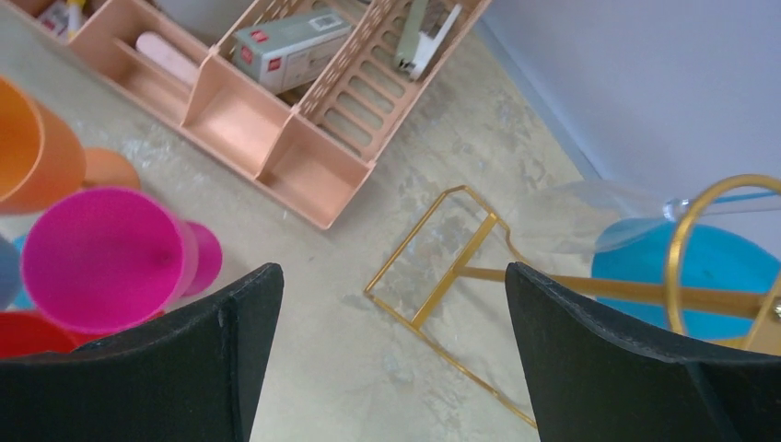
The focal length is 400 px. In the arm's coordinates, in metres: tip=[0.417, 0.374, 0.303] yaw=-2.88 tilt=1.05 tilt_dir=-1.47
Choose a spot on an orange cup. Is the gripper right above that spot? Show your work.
Orange cup: pixel (44, 157)
Going straight down, the gripper lands at: (323, 276)
Gap right in the image ~ -0.175 m
Gap up in the image ~ 0.065 m
Image right, in the arm's axes = (cos(yaw), sin(yaw)) = (cos(-2.88), sin(-2.88)) = (-0.966, -0.259)
Image up, in the arm's axes = (-sin(yaw), cos(yaw)) = (0.259, -0.966)
Move = gap right * image right + gap up * image up = -0.175 * (-0.966, -0.259) + 0.065 * (0.259, -0.966) = (0.186, -0.017) m
Goal = tip + move = (0.417, 0.374) + (0.186, -0.017) = (0.603, 0.357) m
Length of the move = sqrt(0.186**2 + (-0.017)**2) = 0.187 m
Lined up (within 0.02 m)? 0.187 >= 0.02, so no
